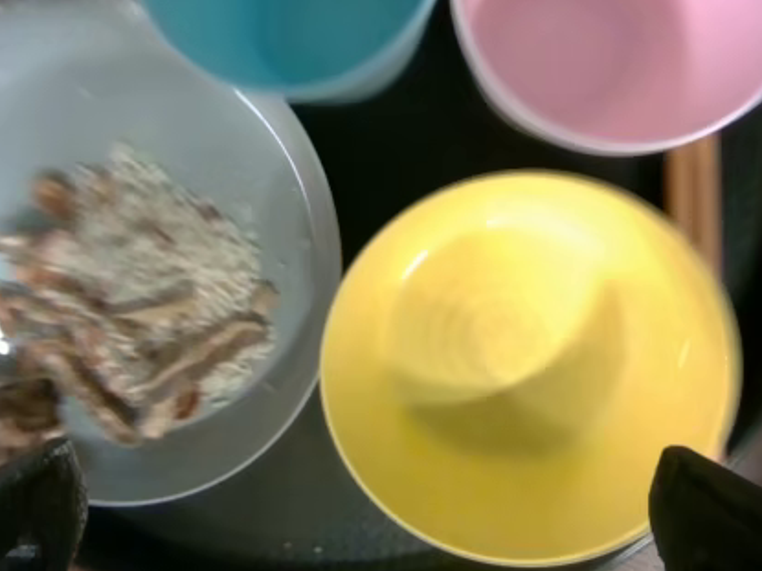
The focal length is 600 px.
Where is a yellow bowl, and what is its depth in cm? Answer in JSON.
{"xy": [529, 355], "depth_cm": 22.4}
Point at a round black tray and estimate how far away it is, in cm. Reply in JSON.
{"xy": [285, 524], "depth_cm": 24.4}
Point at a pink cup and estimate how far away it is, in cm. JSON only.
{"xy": [636, 28], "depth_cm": 20.2}
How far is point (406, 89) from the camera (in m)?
0.22
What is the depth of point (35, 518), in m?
0.08
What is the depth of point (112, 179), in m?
0.23
